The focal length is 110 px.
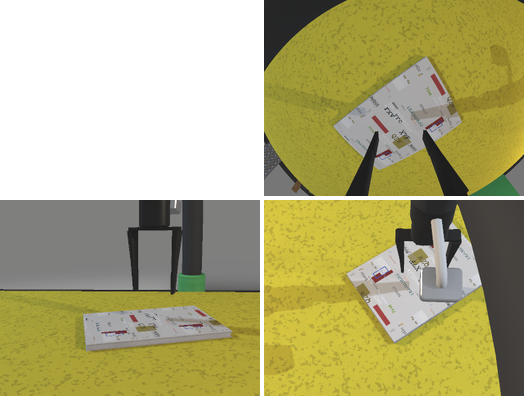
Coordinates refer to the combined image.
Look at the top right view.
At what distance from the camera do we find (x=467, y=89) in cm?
20.9

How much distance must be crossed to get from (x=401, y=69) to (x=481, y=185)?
0.726 m

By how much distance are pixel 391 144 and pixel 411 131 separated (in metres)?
0.054

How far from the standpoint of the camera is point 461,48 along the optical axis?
18.6 centimetres

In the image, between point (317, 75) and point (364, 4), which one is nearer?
point (364, 4)

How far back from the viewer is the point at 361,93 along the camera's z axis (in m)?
0.212

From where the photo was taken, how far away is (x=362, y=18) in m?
0.173

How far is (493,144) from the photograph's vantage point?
25.6 cm

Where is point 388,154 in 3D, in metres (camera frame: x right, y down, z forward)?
(-0.013, 0.131, 0.238)

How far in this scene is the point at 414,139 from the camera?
22.7cm

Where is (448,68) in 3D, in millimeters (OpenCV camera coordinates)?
(109, -58, 198)

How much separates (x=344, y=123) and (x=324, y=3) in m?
1.611

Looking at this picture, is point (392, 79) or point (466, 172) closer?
point (392, 79)

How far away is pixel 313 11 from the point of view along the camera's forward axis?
0.883 m

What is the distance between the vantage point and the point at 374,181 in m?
0.286

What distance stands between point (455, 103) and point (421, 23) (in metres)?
0.179

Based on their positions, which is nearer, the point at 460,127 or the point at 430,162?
the point at 460,127
